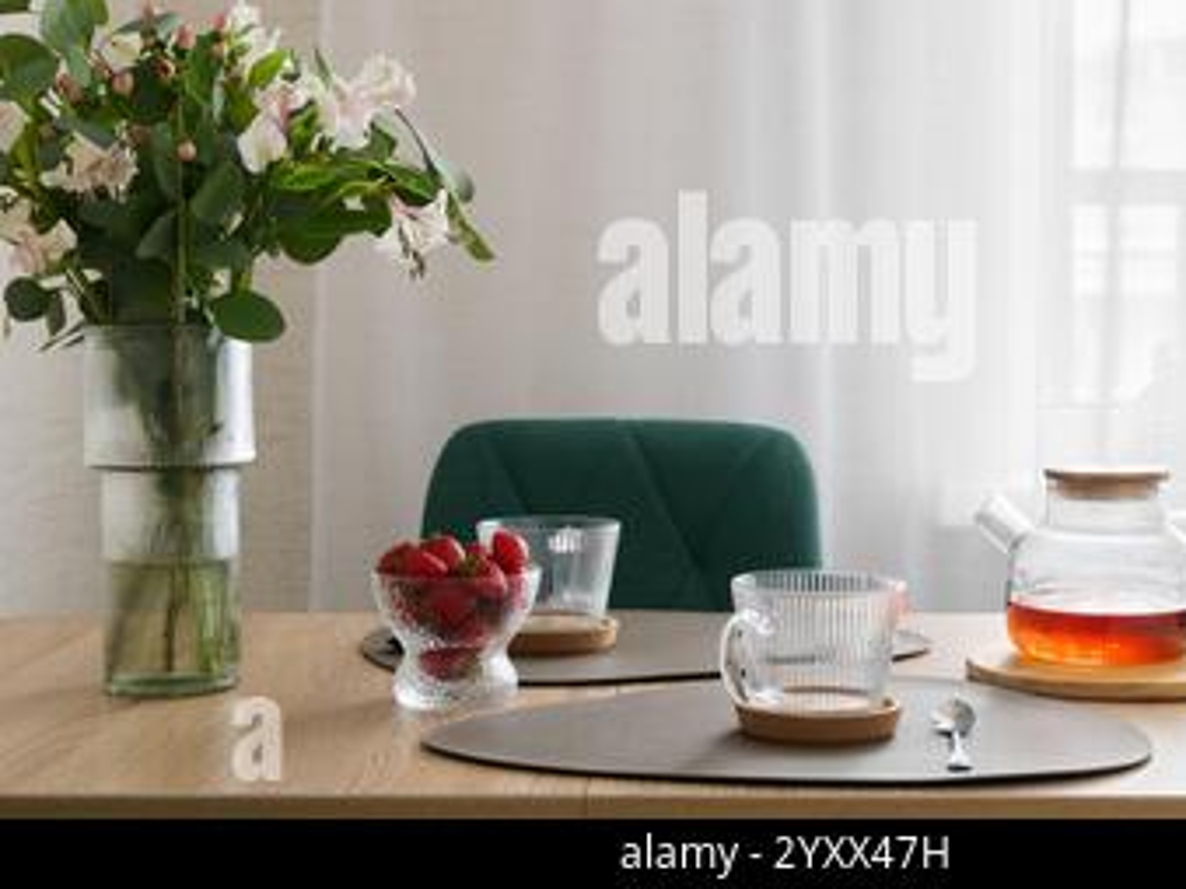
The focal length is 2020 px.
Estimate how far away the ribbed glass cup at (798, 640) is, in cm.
136.0
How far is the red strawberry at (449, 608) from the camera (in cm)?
144.4
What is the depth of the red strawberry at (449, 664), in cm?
146.9
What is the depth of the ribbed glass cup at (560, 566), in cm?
172.4
